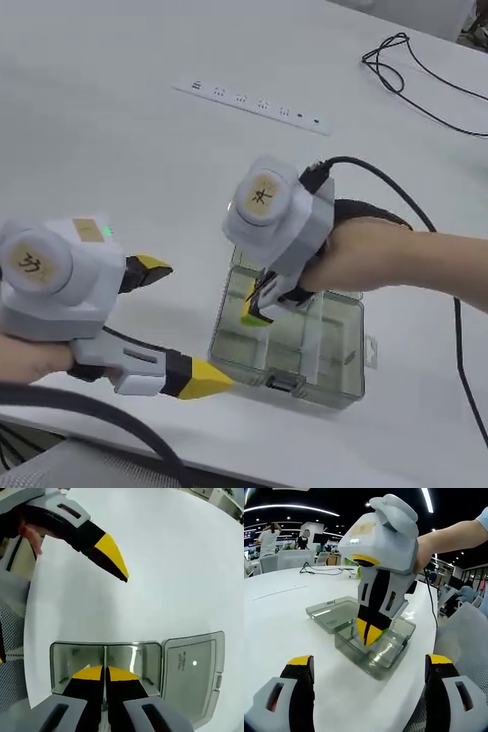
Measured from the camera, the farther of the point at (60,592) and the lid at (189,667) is the point at (60,592).
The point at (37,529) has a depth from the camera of 9.7 centimeters.
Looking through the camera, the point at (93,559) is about 10.8 centimeters away.
